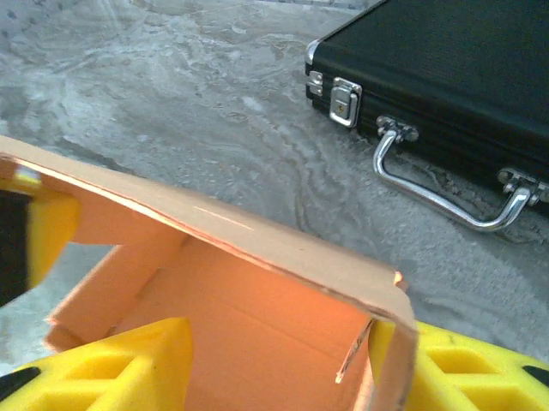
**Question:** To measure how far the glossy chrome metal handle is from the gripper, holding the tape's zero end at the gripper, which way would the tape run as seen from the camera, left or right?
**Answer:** Right

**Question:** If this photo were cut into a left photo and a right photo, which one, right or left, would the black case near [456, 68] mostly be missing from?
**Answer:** Left

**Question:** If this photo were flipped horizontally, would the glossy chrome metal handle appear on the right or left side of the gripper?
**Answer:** Left

